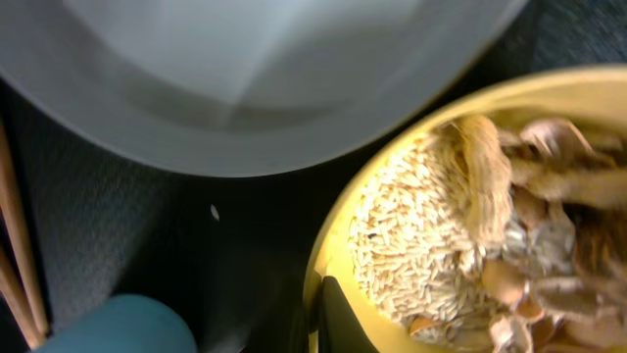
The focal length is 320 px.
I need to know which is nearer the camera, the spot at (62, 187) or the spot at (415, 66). the spot at (415, 66)
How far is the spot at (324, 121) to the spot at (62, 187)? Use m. 0.123 meters
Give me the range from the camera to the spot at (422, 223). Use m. 0.113 meters
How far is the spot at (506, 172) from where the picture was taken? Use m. 0.100 meters
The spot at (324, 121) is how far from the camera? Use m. 0.108 meters
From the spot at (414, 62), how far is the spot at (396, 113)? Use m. 0.017 meters
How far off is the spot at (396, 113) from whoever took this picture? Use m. 0.100 meters
